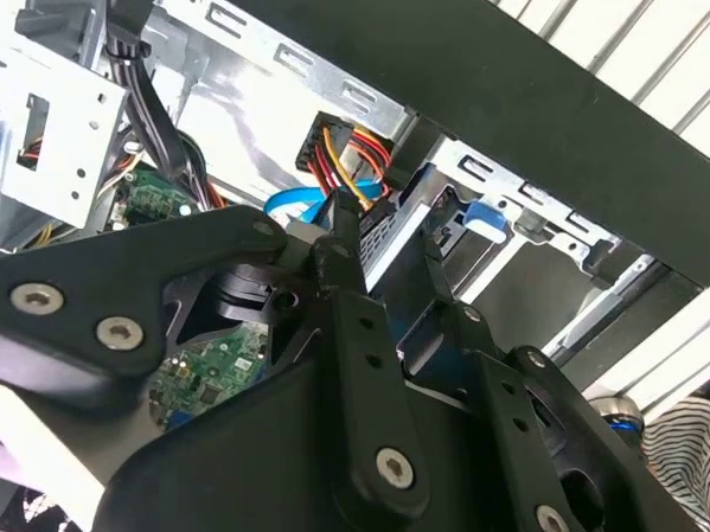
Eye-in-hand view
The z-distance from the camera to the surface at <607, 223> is 166 mm.
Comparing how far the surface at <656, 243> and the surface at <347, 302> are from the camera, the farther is the surface at <656, 243>.
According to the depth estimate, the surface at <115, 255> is 79 mm from the camera.
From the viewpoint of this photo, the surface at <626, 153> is 152 mm away.
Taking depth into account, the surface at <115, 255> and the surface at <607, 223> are 156 mm apart.
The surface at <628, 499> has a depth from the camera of 84 mm.
